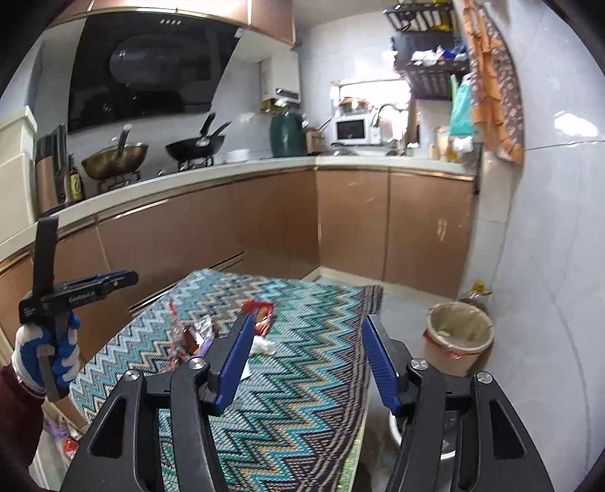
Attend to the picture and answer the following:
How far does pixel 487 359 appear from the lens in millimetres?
579

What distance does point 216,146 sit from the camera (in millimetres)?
989

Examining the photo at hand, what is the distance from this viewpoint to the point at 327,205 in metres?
1.39

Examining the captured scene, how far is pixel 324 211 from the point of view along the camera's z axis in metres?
1.42

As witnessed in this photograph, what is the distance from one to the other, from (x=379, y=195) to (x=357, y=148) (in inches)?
26.85

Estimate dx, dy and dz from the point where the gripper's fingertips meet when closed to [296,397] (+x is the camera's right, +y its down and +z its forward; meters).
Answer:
(-0.020, 0.186, 0.194)

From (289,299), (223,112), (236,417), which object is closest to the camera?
(236,417)

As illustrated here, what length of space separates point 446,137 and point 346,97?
882mm

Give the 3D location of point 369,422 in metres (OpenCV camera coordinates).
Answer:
(0.213, 0.573, 0.642)

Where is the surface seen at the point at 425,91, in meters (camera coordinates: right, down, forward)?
(0.756, -1.070, 1.079)

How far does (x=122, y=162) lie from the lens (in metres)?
0.63

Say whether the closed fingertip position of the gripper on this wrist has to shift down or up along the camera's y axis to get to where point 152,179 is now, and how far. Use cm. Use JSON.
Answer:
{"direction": "up", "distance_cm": 28.6}

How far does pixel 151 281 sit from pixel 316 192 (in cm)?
105.0

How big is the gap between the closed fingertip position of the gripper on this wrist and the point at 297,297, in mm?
462

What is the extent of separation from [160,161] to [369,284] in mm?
1470

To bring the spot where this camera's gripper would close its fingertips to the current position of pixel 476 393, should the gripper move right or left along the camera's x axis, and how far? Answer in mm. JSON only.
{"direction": "right", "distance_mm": 57}

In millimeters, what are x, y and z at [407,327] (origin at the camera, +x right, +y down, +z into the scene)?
(514, 362, 1091)

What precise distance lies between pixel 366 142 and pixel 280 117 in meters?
0.67

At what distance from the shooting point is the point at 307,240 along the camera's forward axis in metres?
1.42

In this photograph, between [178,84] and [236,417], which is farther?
[178,84]

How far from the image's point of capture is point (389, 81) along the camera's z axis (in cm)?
137.9

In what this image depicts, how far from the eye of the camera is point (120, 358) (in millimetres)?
363

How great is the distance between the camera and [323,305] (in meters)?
0.55

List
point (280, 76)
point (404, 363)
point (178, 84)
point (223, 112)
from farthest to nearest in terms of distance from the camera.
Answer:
point (280, 76)
point (223, 112)
point (178, 84)
point (404, 363)

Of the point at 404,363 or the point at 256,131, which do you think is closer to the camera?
the point at 404,363

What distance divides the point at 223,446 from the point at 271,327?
285mm

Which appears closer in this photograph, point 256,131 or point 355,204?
point 355,204
